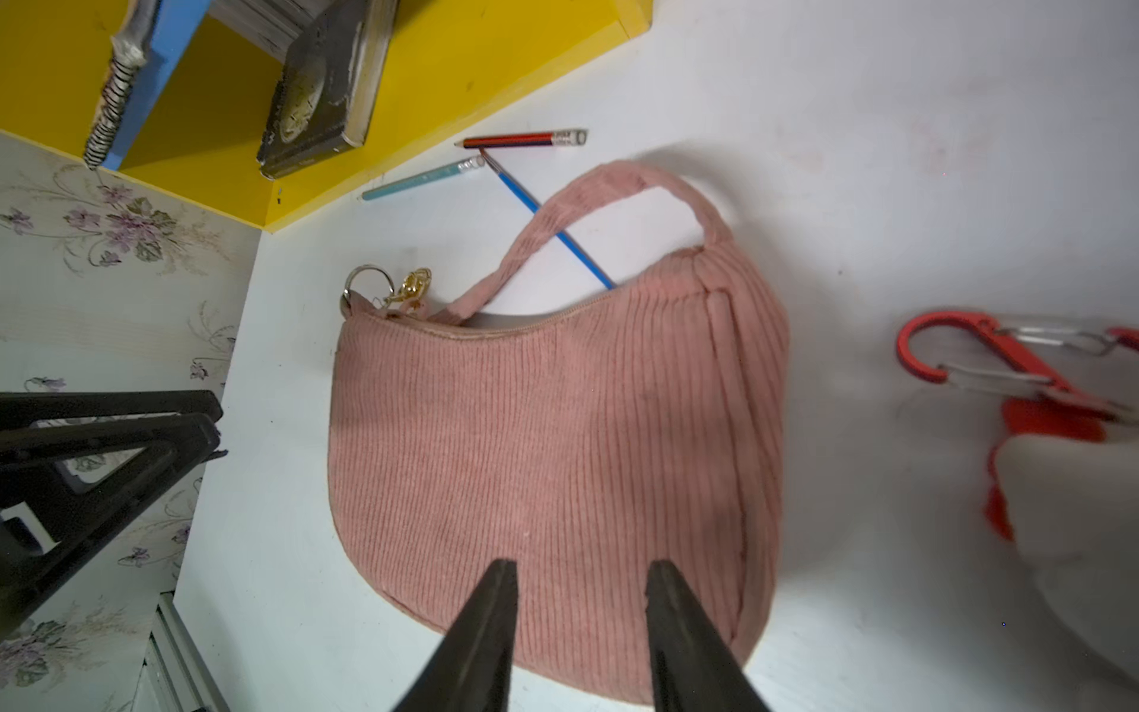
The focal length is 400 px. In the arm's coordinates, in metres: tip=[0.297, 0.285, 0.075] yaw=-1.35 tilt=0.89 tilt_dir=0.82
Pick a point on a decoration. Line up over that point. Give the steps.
Decoration: pixel (1017, 363)
Where the gripper would land: (641, 552)
Error right in the picture: about 0.097 m
Error up in the picture: about 0.051 m
Picture right, in the arm's axes = (cos(yaw), sin(yaw)) = (cos(-1.35), sin(-1.35)) = (0.219, -0.976)
Picture up, in the arm's axes = (-sin(yaw), cos(yaw)) = (0.976, 0.219)
Move = error right * picture right + error up * picture up = 0.097 * (0.219, -0.976) + 0.051 * (0.976, 0.219) = (0.071, -0.084) m
New position = tip + move = (0.297, 0.285) + (0.071, -0.084) = (0.368, 0.201) m
Length of the move = sqrt(0.071^2 + (-0.084)^2) = 0.110 m
Lined up already (within 0.02 m)? 0.110 >= 0.02, so no
